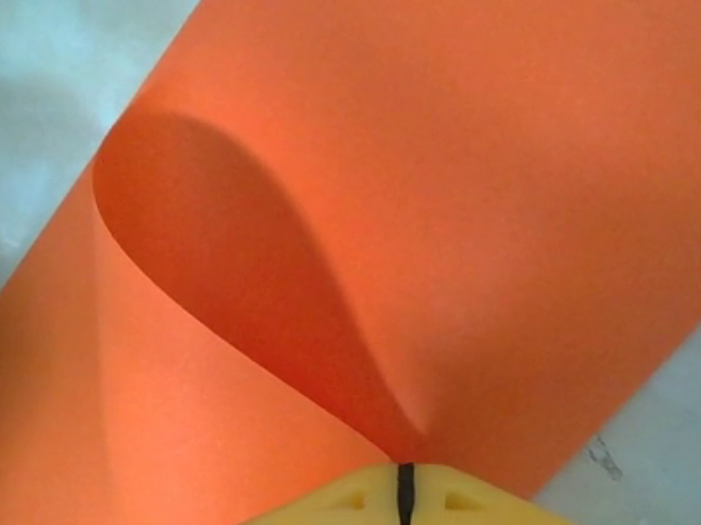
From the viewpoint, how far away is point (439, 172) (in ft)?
0.34

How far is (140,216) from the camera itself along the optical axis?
12.5 centimetres

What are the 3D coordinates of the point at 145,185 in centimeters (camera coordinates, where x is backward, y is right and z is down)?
(-12.4, -3.6, -1.4)

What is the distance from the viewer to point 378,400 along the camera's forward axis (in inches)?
4.32

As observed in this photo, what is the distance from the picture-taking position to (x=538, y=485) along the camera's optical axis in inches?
3.98

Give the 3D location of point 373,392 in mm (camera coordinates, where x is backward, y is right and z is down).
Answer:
(-110, 4, 21)

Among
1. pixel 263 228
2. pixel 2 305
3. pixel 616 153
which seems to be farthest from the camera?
pixel 2 305

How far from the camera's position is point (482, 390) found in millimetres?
103

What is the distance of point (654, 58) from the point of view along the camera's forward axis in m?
0.09

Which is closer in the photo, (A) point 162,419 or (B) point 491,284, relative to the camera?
(B) point 491,284

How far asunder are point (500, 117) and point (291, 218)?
3.7 cm

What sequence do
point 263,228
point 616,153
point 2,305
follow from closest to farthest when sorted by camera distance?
1. point 616,153
2. point 263,228
3. point 2,305

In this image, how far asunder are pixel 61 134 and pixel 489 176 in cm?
8.1

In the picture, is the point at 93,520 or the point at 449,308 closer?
the point at 449,308

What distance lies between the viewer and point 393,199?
107 mm

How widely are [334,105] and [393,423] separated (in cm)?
5.2

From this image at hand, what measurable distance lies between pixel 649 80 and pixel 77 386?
112mm

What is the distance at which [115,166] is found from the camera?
126mm

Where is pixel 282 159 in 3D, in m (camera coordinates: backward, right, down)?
(-0.114, -0.011, -0.017)

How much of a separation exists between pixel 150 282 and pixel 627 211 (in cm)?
8.2

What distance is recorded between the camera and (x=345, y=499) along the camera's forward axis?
0.267 feet

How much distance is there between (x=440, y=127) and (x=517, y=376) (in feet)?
0.13
